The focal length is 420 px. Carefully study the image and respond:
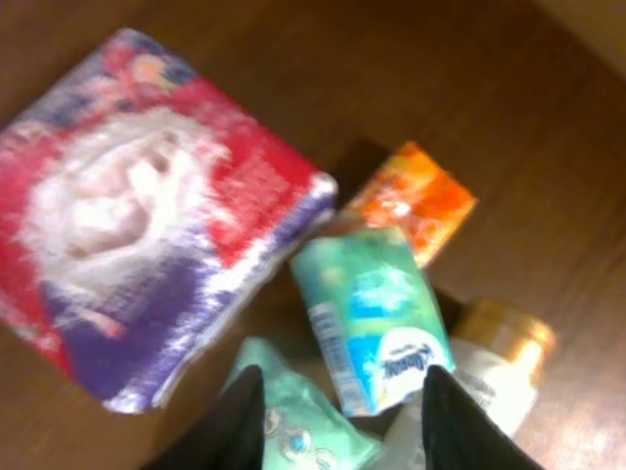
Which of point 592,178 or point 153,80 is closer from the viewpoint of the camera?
point 153,80

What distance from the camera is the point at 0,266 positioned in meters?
0.173

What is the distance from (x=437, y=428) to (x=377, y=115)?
0.220 metres

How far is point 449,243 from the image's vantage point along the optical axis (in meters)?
0.250

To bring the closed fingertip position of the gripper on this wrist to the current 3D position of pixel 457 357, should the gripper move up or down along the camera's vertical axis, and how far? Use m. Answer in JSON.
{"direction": "down", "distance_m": 0.023}

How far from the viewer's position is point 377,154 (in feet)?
0.848

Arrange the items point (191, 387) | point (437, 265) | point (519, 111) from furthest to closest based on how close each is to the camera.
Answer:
point (519, 111)
point (437, 265)
point (191, 387)

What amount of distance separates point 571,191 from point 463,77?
102 mm

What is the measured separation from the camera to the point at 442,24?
281 mm

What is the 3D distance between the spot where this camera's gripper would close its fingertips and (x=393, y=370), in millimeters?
91

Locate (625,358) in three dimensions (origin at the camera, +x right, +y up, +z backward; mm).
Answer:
(188, -74, -243)

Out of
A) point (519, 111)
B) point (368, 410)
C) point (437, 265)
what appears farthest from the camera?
point (519, 111)

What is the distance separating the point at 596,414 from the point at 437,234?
145 mm

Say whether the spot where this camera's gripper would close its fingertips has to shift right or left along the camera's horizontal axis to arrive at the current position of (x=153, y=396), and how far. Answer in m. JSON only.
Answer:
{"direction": "left", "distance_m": 0.071}

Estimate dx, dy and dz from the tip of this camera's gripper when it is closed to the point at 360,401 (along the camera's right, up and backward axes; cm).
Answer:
(1.6, -3.7, -8.7)

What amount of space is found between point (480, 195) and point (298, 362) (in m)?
0.149

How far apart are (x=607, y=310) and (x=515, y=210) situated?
0.269 feet

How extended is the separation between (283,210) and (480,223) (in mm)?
133

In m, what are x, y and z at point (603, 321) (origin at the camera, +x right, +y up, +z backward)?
(0.177, -0.053, -0.247)

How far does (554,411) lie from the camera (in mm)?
234

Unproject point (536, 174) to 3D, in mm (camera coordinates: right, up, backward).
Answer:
(144, 39, -263)

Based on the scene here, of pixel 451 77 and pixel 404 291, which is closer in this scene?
pixel 404 291

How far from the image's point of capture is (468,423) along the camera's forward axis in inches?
2.59

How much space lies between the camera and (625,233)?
10.21 inches

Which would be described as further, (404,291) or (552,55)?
(552,55)

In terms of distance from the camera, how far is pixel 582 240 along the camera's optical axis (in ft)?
0.841

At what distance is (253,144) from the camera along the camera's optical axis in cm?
19.1
